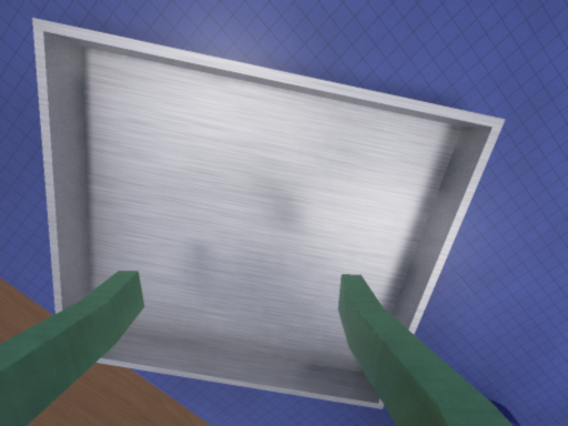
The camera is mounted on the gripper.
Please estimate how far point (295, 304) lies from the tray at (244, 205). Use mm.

87

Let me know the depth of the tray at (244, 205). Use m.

0.183

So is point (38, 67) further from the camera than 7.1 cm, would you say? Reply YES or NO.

YES.

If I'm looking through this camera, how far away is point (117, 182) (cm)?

17.9

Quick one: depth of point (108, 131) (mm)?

169

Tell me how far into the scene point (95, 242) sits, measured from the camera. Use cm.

19.3

